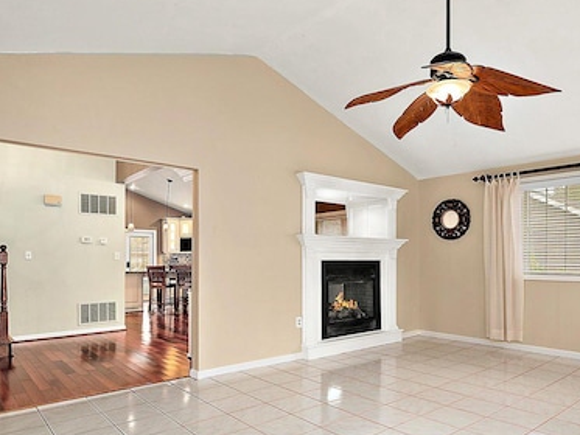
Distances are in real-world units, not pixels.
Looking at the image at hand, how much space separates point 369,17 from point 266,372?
343 centimetres

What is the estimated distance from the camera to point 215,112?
449cm

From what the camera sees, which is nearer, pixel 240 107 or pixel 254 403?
pixel 254 403

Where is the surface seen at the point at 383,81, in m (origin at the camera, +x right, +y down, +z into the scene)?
(1.00, -1.40, 4.52)

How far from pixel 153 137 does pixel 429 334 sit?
15.1 ft

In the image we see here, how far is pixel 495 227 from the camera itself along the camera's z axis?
5278 millimetres

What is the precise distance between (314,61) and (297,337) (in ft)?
9.86

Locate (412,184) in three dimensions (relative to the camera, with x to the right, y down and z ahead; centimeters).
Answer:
(190, -49, 641)

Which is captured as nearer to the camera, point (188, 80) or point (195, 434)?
point (195, 434)

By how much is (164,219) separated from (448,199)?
802 cm

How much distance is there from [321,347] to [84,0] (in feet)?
12.5

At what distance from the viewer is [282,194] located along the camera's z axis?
4.88m

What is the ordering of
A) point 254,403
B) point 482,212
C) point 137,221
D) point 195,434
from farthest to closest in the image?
1. point 137,221
2. point 482,212
3. point 254,403
4. point 195,434

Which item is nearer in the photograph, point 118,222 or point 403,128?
point 403,128

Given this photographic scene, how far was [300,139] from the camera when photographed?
511 cm

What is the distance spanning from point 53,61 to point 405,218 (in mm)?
4529

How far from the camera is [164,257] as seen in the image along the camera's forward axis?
11.5 m

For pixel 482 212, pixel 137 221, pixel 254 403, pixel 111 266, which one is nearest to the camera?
pixel 254 403

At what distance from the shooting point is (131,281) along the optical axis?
1047 centimetres

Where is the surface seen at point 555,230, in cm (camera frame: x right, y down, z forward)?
(326, 16, 490)

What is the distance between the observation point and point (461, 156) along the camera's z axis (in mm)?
5486

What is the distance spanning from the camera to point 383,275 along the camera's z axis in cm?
578

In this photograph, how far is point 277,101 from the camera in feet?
16.2
